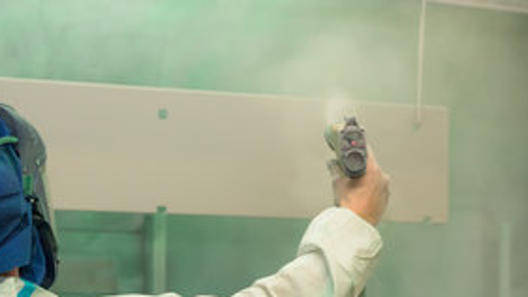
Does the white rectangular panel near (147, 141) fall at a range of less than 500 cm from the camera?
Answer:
yep
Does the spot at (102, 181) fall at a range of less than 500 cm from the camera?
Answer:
yep
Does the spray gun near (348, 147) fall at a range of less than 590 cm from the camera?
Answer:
yep
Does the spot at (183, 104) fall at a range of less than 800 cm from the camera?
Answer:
yep
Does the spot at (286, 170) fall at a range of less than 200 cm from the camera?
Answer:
nope
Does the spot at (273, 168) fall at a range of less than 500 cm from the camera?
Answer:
yep
